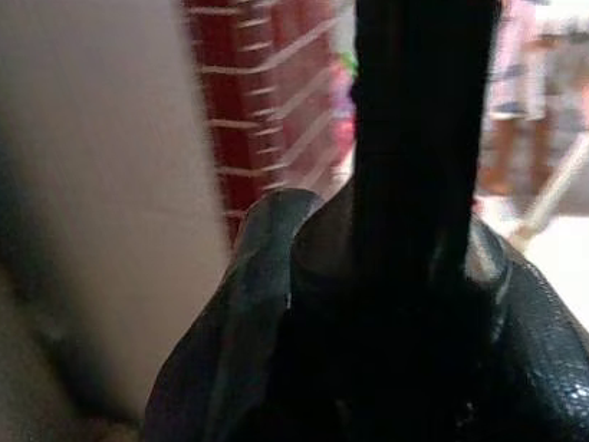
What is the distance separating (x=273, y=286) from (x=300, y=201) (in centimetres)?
2.4

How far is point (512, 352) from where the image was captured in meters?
0.059

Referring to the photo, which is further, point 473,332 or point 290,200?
point 290,200

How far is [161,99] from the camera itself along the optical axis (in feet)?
1.710

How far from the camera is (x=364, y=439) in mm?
64

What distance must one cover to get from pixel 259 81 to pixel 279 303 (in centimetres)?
41.9

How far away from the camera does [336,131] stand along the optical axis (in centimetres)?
66.4

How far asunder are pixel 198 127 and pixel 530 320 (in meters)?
0.477

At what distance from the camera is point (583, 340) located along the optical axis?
5.9 cm

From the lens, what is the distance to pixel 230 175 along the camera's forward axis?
53.0 centimetres

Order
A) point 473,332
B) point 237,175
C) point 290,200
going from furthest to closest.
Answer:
point 237,175 → point 290,200 → point 473,332

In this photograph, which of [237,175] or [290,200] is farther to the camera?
[237,175]

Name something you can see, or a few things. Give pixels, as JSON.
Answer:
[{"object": "blurred person", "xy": [543, 27]}]

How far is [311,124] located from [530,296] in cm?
53.0

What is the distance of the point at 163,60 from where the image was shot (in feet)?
1.622

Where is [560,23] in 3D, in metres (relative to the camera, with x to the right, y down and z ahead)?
(0.531, -0.394, 1.129)

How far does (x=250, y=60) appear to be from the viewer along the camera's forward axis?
0.452 meters

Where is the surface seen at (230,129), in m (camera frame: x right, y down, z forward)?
(-0.053, -0.077, 0.498)
